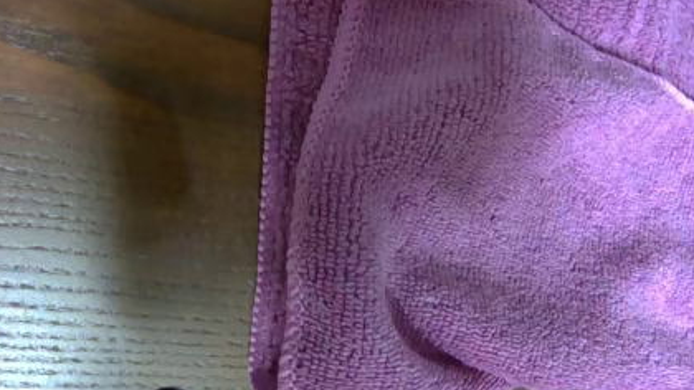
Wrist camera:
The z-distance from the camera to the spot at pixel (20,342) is 0.127 m.
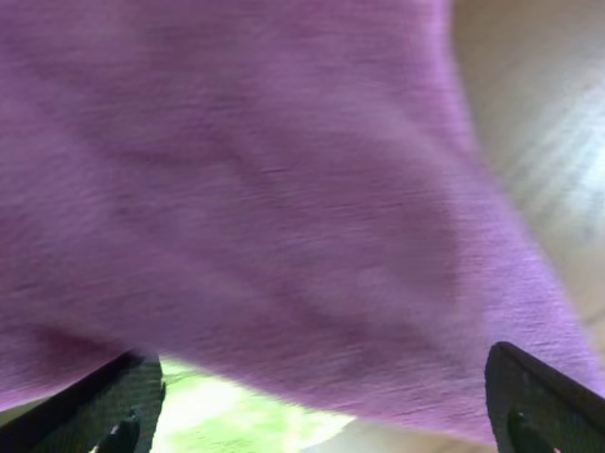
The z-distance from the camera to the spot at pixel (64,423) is 0.062 m.
